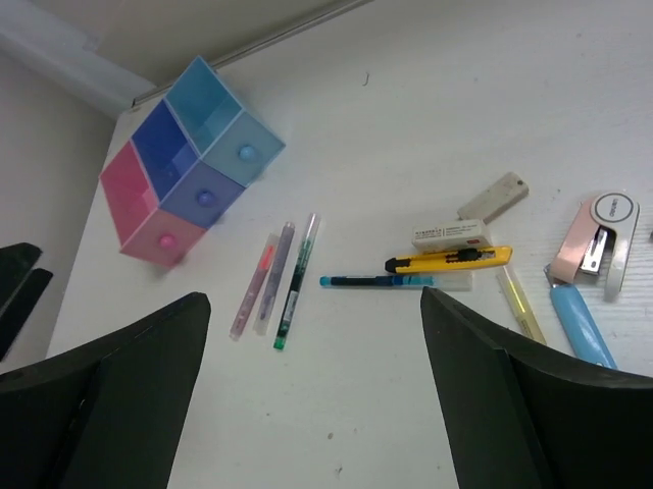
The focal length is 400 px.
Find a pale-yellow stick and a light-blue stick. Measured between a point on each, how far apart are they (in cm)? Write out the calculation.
Pale-yellow stick: pixel (520, 303), depth ≈ 29.0 cm
Light-blue stick: pixel (584, 326), depth ≈ 26.4 cm
Difference in the image plane ≈ 3.2 cm
Depth difference = 29.0 - 26.4 = 2.6 cm
Straight-line distance = √(difference in the image plane² + depth difference²) = √(3.2² + 2.6²) = 4.1 cm
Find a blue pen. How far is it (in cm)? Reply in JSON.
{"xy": [372, 280], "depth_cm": 35.7}
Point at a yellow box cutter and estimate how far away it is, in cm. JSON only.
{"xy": [449, 261], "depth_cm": 32.5}
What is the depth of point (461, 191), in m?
0.349
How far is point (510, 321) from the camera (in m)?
0.295
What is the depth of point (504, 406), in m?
0.080
